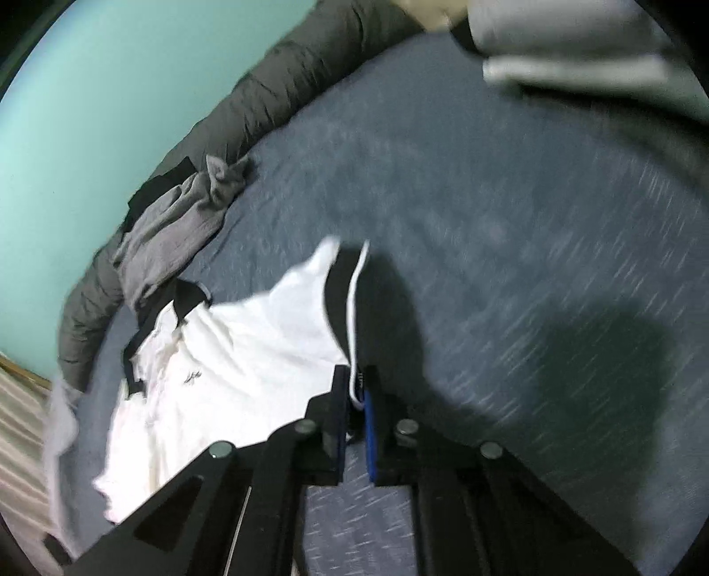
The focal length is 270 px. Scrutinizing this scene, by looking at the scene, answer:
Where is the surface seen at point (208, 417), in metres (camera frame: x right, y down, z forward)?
(-0.119, 0.093, 0.187)

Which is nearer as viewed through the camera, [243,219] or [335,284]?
[335,284]

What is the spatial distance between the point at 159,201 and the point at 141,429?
512mm

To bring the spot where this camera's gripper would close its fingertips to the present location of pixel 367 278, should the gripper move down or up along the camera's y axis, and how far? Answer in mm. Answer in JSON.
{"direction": "up", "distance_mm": 53}

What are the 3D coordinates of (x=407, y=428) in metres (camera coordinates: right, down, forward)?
(0.016, 0.038, 0.076)

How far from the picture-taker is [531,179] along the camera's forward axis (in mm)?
136

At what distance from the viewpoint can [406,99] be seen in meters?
0.290

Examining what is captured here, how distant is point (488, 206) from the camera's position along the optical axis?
149mm

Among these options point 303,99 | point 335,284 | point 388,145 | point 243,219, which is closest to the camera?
point 335,284

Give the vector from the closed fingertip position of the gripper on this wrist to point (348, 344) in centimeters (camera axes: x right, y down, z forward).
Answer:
(-0.4, -1.4, 2.0)

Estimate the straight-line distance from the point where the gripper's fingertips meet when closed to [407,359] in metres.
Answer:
0.029

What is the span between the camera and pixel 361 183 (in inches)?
9.42

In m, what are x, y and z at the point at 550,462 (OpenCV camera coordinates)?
(0.079, 0.064, 0.074)

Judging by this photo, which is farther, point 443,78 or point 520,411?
point 443,78

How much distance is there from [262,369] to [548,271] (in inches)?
7.29

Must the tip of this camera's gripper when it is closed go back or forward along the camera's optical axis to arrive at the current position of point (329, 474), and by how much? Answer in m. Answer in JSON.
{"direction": "back", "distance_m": 0.063}

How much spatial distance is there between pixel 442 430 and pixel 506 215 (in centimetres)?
12.5

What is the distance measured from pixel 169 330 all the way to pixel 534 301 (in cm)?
38.1

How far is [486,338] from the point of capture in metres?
0.118

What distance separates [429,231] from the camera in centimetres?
16.8

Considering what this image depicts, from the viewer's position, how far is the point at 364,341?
0.517 feet

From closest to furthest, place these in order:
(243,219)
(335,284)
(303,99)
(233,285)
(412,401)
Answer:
1. (412,401)
2. (335,284)
3. (233,285)
4. (243,219)
5. (303,99)

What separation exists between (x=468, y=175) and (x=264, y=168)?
16.20 inches

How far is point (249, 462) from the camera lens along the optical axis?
67mm

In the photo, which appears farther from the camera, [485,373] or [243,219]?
[243,219]

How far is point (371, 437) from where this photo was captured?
0.254 ft

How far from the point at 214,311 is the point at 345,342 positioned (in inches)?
6.65
